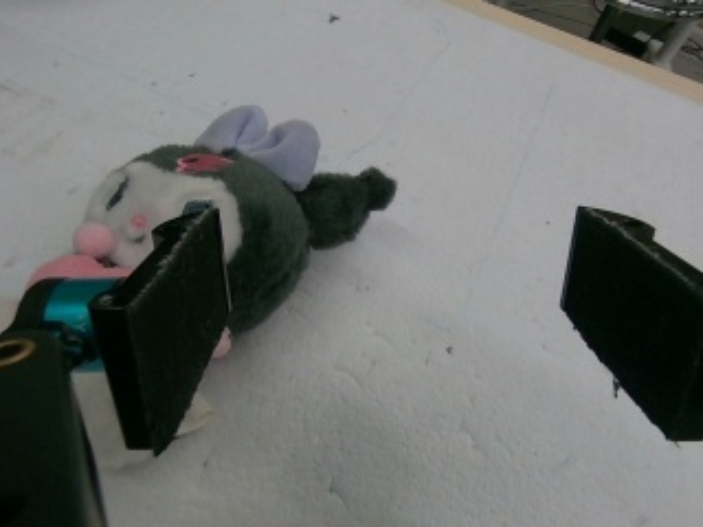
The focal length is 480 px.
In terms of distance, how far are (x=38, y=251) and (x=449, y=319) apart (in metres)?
0.154

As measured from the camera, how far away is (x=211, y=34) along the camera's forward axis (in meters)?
0.276

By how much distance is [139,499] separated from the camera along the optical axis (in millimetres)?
133

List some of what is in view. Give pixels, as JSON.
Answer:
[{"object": "grey-and-pink plush toy", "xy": [229, 222]}]

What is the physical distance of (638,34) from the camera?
1730 millimetres

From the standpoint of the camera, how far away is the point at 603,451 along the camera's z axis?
0.519 feet

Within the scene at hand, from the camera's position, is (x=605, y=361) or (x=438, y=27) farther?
(x=438, y=27)

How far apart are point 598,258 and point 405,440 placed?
0.287ft

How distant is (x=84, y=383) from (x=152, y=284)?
85mm

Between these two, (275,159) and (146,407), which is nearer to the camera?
(146,407)

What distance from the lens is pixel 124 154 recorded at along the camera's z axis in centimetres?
21.0

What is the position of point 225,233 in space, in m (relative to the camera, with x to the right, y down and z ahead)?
(-0.034, -0.008, 0.129)

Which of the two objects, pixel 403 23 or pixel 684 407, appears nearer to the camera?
pixel 684 407

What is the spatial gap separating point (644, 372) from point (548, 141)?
0.201 m

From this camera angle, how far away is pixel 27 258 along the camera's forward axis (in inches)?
6.80

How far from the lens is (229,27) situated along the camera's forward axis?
11.12 inches

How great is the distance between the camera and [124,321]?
67 mm

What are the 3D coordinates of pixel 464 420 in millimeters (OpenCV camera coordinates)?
(38, 52, 158)
